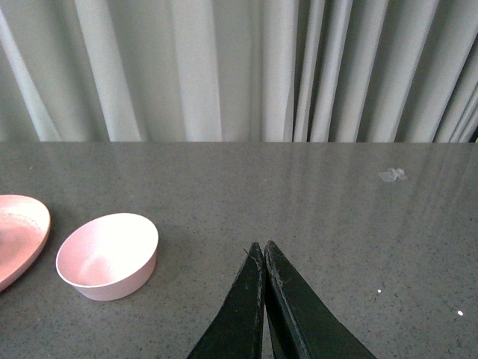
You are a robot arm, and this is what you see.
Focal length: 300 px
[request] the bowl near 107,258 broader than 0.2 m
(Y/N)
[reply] N
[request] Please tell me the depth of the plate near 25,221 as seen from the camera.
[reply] Somewhere near 0.457 m.
